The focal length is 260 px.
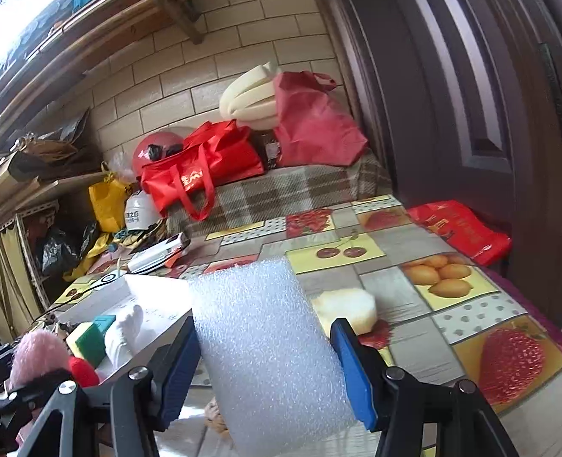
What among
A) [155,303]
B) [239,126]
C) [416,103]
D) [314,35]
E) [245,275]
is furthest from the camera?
[314,35]

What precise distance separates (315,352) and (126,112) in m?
1.362

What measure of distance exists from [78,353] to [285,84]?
0.808 meters

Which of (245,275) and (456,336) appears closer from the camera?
(245,275)

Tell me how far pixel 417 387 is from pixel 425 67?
905mm

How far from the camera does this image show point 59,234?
0.860 metres

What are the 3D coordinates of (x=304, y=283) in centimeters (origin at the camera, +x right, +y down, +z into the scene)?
(3.3, 7.6, 35.9)

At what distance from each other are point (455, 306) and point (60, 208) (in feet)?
5.108

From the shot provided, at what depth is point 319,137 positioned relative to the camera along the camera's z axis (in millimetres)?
719

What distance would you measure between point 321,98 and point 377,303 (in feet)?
2.206

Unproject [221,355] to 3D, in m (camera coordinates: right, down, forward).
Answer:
(-0.024, 0.051, 0.096)

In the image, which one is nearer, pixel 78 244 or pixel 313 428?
pixel 313 428

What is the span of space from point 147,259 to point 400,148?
76.0 cm

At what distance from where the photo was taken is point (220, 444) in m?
0.139

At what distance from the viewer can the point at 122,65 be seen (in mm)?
959

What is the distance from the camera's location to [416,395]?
0.059 metres

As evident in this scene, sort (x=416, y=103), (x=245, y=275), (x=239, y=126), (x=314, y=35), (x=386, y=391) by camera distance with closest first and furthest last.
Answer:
1. (x=386, y=391)
2. (x=245, y=275)
3. (x=416, y=103)
4. (x=239, y=126)
5. (x=314, y=35)

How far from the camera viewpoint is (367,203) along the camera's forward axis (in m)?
0.598

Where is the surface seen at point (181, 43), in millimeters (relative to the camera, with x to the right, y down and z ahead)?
(-449, -899, 949)

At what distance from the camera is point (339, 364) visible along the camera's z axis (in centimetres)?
9.5

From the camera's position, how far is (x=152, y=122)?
1053mm

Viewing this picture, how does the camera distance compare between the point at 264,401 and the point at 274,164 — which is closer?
the point at 264,401

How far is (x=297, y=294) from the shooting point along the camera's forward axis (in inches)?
4.55
